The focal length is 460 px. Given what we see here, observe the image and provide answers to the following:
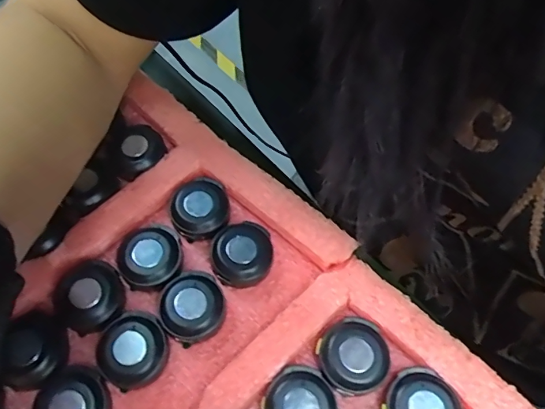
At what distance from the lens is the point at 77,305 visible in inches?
7.80

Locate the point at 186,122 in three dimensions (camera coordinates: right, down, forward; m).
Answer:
(-0.046, -0.044, 0.246)

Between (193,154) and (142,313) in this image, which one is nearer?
(142,313)

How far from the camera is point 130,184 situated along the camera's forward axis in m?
0.226

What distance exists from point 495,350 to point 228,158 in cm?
19.0

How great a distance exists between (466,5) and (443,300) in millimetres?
180

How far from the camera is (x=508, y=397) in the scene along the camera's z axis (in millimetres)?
189

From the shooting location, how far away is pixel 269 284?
0.219 metres

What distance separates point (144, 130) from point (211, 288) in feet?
0.305

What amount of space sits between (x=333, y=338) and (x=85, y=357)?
0.355 ft

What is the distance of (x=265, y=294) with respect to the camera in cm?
21.6

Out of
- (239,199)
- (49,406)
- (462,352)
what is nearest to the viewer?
(49,406)

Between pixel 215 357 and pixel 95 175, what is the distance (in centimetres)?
10.7

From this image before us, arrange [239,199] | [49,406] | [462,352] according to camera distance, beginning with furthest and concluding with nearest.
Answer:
1. [239,199]
2. [462,352]
3. [49,406]

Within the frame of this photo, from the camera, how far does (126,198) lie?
0.222m

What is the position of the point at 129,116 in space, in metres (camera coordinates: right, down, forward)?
(-0.082, -0.050, 0.260)

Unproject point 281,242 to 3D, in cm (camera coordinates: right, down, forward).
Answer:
(0.4, 1.9, 22.7)

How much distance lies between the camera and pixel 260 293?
21.6 cm

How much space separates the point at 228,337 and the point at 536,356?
179 millimetres

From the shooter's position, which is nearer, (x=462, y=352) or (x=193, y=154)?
(x=462, y=352)

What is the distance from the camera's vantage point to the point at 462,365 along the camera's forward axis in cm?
19.4

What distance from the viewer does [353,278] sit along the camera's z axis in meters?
0.209
